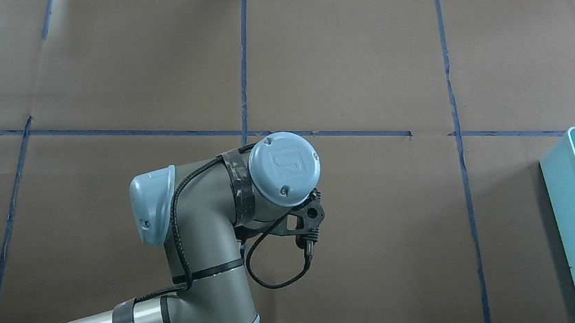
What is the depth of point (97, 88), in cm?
93.1
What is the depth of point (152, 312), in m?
0.474
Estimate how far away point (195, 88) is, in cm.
93.2
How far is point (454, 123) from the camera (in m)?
0.904
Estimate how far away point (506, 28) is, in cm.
98.5
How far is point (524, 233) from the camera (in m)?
0.831
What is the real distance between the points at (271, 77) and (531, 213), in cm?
53.1
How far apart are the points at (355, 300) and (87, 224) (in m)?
0.469
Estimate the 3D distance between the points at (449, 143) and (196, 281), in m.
0.617
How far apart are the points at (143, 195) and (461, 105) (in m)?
0.701
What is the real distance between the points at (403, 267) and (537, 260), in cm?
22.9
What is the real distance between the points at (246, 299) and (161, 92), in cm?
56.1
